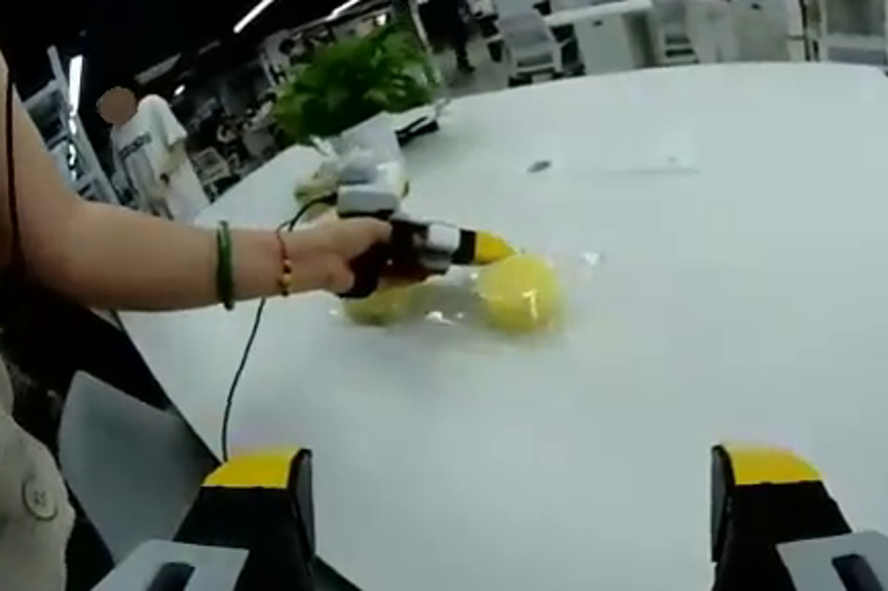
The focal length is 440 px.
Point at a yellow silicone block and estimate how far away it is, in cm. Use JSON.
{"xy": [517, 290], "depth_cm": 37.9}
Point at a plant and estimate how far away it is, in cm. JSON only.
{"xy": [372, 74], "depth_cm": 82.7}
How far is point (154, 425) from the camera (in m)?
0.367
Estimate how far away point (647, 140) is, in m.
0.650
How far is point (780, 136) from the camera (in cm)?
53.7
